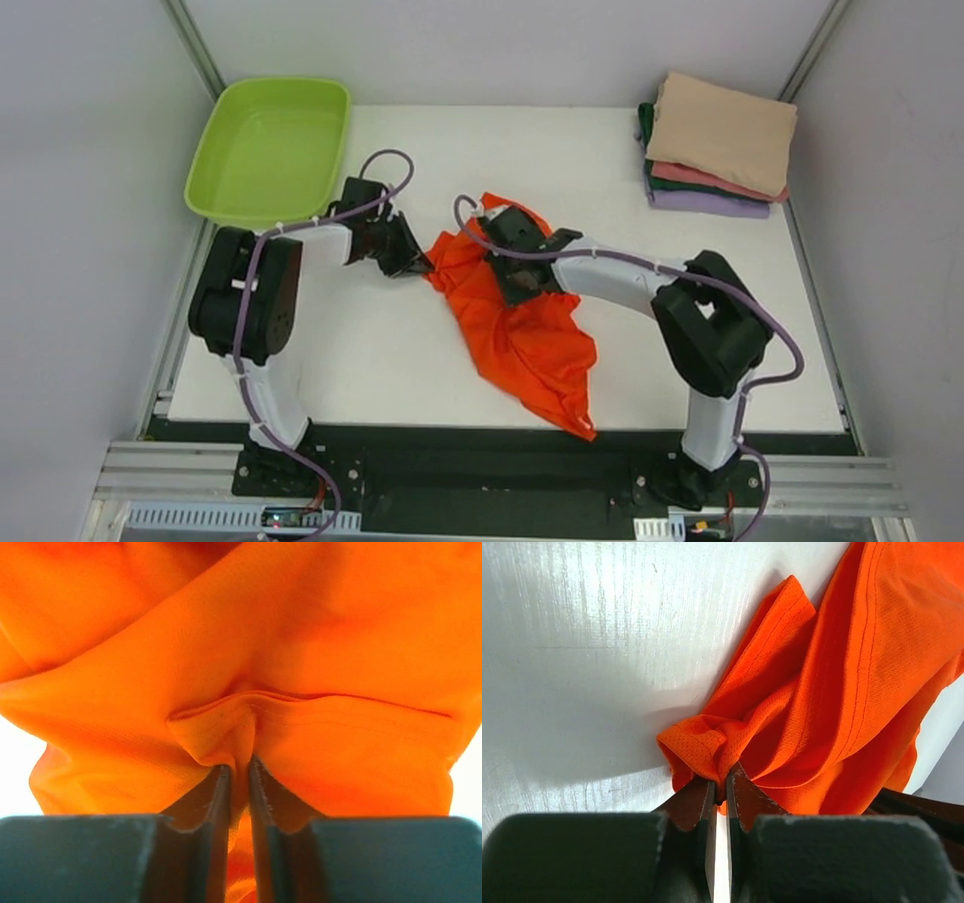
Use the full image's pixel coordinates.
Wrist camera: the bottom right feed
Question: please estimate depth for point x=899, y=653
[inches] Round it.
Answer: 6 in.

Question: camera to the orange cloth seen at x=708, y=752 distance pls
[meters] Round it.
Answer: 0.12 m.

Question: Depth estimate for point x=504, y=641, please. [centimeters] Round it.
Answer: 8 cm.

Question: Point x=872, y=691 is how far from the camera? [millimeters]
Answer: 151 mm.

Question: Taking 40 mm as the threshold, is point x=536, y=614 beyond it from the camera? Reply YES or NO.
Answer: YES.

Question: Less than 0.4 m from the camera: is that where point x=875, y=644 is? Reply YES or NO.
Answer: YES.

